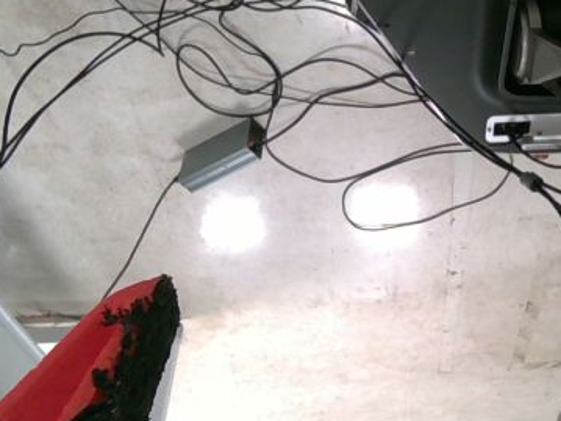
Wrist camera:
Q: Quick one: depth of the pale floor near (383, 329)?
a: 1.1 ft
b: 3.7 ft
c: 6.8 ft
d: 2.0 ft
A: c
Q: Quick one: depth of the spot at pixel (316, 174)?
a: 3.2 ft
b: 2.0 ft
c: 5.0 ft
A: c
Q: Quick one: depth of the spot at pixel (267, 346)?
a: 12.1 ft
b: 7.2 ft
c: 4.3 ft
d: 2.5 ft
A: b
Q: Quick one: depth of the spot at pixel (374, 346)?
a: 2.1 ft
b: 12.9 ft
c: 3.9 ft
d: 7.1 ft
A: d
